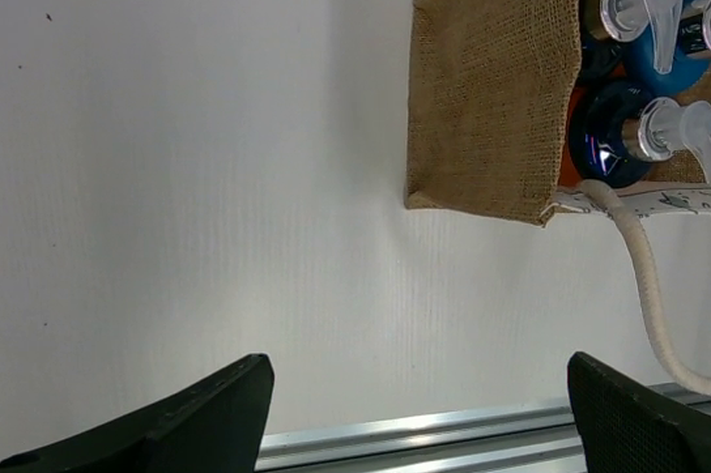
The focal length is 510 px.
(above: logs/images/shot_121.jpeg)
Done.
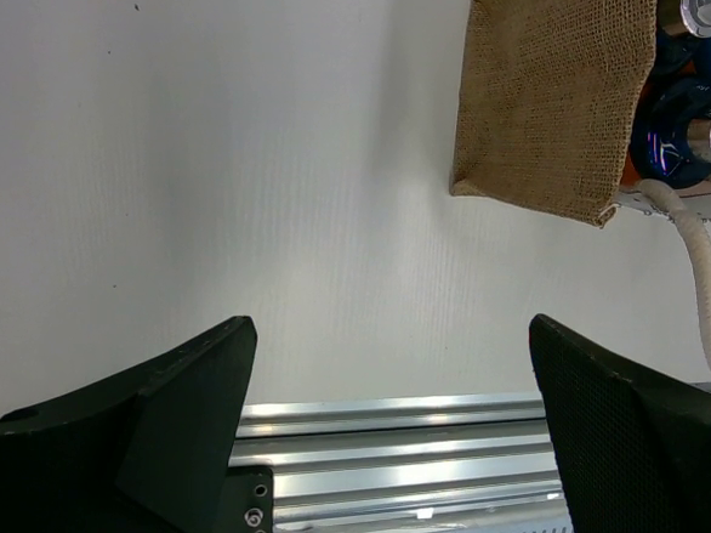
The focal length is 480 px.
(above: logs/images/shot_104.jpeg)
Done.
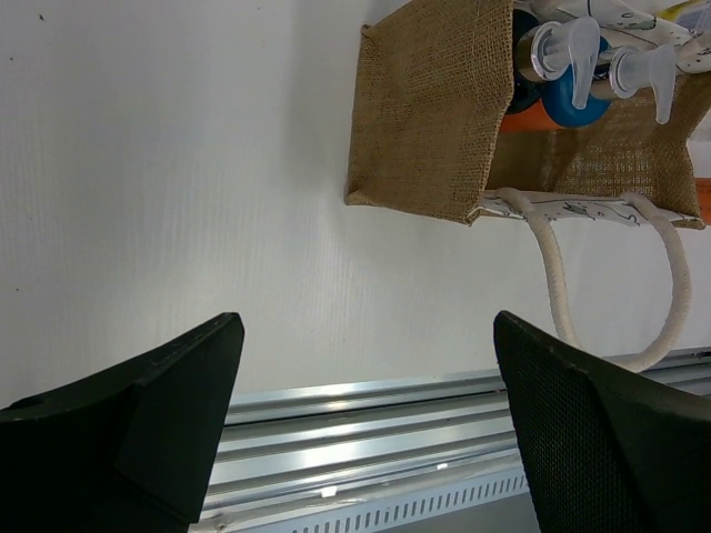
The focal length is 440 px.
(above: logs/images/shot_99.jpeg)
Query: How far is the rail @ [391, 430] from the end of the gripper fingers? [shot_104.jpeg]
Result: 26.2 cm.
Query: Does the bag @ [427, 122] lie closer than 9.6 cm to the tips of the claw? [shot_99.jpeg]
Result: Nope.
